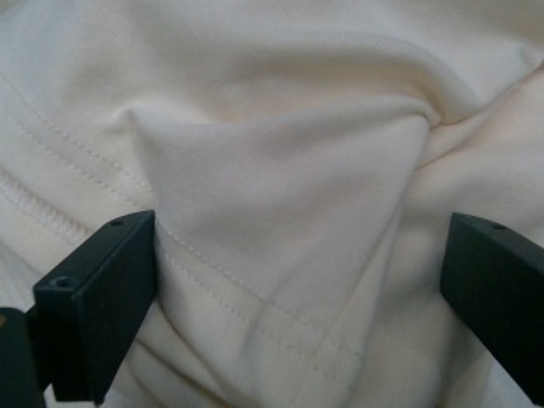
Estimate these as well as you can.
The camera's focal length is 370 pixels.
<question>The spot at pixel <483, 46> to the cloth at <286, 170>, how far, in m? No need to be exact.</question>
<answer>0.07 m.</answer>
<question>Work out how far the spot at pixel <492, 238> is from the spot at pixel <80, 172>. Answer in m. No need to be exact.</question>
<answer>0.10 m.</answer>
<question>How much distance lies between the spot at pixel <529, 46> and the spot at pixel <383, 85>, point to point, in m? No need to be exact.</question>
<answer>0.05 m.</answer>
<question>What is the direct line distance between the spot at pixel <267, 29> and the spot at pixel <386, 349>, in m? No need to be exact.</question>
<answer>0.09 m.</answer>
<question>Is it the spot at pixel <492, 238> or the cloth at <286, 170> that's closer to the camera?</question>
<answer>The spot at pixel <492, 238>.</answer>
